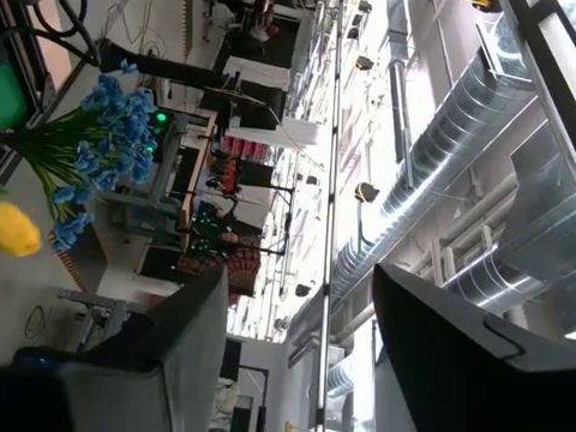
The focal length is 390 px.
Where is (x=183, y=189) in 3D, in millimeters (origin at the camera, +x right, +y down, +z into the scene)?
(-1044, -269, 3785)

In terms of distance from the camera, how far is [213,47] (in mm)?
5312

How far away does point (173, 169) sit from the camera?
12.360 ft

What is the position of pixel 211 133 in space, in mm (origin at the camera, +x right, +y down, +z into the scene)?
(-829, -890, 4149)

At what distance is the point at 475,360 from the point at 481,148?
3386 millimetres

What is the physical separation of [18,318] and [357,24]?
5.28 meters

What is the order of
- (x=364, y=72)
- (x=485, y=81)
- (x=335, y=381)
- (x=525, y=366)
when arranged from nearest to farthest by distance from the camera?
(x=525, y=366), (x=485, y=81), (x=335, y=381), (x=364, y=72)

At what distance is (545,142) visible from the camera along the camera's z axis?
1.86m

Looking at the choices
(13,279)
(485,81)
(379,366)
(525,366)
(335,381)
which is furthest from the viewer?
(335,381)

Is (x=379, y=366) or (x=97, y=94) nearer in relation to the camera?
(x=97, y=94)

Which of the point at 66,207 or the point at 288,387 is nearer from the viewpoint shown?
the point at 66,207

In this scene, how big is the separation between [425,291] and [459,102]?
3.21 m

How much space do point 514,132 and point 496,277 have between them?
1.32 m

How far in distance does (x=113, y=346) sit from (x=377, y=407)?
3.74 meters

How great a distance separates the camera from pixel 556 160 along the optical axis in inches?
70.00

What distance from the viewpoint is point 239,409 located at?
14.658 feet

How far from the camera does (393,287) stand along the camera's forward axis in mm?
95

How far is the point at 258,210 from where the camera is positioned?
4.83 m

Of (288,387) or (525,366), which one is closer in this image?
(525,366)

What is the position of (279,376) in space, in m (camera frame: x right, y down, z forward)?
(-0.112, 1.855, 4.505)

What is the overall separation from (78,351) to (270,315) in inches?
92.27

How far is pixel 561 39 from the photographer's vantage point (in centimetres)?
156.1

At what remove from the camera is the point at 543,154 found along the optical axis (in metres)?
1.86
